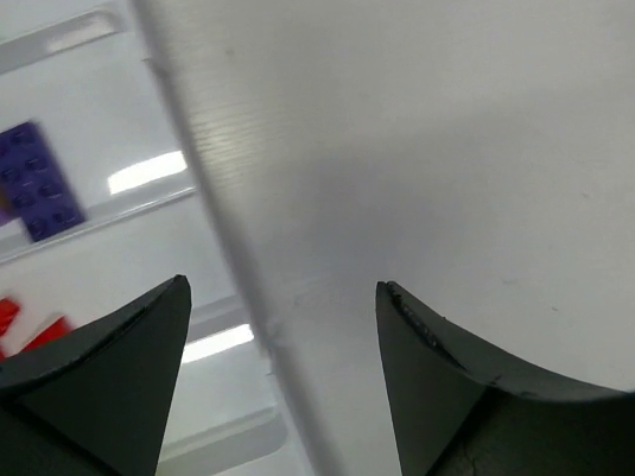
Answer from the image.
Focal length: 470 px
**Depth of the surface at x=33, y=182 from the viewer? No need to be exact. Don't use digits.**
Twenty-six centimetres.

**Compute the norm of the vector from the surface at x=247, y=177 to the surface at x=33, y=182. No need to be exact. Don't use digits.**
Twelve centimetres.

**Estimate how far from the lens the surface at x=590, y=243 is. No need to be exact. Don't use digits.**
Thirty-two centimetres.

